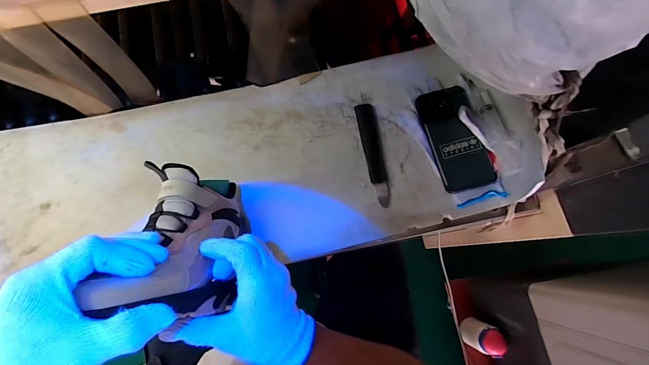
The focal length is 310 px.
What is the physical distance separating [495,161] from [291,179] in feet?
1.033

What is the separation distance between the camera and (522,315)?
89.4 centimetres

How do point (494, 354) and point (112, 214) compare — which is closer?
point (112, 214)

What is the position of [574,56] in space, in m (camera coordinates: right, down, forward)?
(0.183, -0.092, 0.230)

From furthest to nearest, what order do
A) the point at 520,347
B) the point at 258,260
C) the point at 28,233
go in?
the point at 520,347 > the point at 28,233 > the point at 258,260

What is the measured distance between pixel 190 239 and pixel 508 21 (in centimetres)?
35.1

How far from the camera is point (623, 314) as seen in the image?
0.467 metres

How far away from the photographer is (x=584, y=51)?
8.83 inches

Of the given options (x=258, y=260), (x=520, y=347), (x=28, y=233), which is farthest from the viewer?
(x=520, y=347)

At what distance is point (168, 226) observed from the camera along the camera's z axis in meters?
0.342

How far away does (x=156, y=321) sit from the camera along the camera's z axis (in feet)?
0.841

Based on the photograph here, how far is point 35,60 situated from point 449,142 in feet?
1.889

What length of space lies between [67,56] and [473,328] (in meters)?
1.101

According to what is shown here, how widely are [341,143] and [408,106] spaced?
0.422 feet

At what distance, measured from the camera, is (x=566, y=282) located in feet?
2.078

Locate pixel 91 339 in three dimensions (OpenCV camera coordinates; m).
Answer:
(-0.169, 0.114, 0.229)

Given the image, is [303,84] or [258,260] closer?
[258,260]

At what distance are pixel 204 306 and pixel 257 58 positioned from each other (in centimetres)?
35.6

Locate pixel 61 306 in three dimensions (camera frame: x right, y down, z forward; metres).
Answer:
(-0.193, 0.091, 0.231)

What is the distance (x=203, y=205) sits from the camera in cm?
37.8

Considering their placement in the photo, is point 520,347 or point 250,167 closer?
point 250,167

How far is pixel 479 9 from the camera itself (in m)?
0.236

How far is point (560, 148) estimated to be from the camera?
0.350 m
